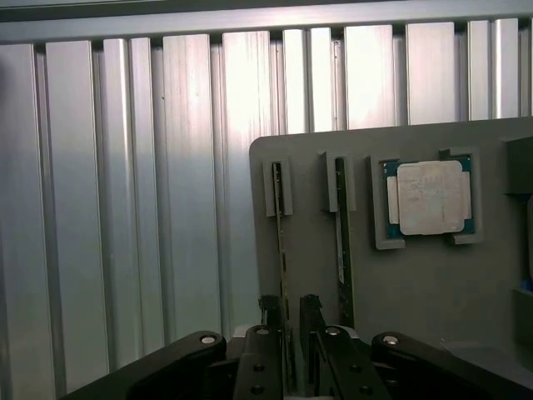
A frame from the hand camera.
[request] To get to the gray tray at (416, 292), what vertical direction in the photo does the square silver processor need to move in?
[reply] down
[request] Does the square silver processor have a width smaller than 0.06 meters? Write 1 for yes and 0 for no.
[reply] 1
